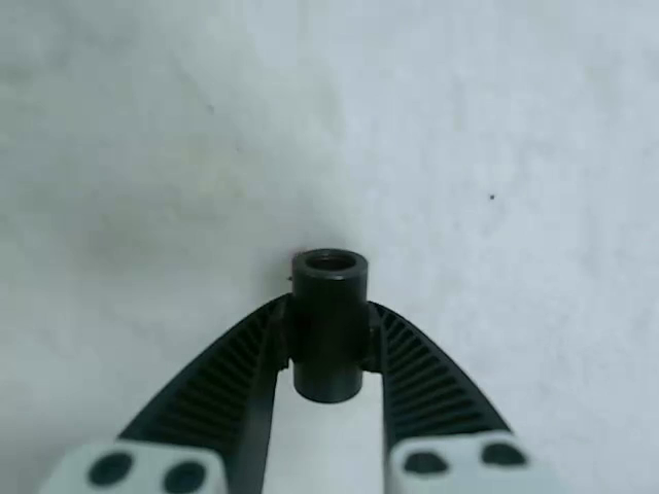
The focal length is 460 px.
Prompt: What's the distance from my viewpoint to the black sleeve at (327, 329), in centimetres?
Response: 11.1 cm.

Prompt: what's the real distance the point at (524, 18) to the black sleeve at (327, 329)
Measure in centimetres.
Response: 8.4 cm.

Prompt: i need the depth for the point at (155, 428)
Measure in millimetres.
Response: 83 mm.

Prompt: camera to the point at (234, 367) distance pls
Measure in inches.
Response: 3.9 in.

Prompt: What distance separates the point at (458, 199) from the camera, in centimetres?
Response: 12.2 cm.

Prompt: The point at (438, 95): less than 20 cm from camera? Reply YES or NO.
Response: YES.

